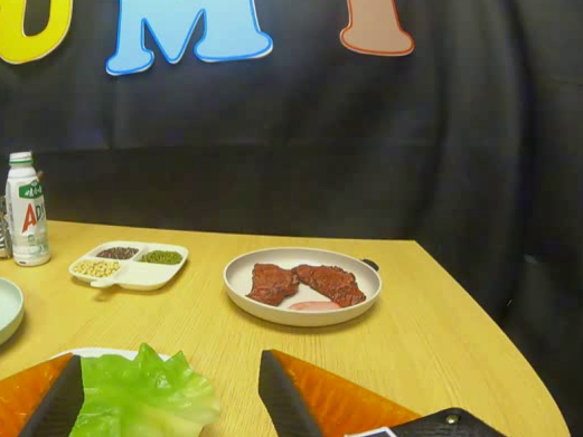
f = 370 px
From the lens, the point at (0, 181) is about six hundred ninety-nine millimetres away.
From the lens, the point at (114, 233) is about six hundred seventy-eight millimetres away.
From the lens, the point at (334, 263) is about five hundred twenty-seven millimetres away.
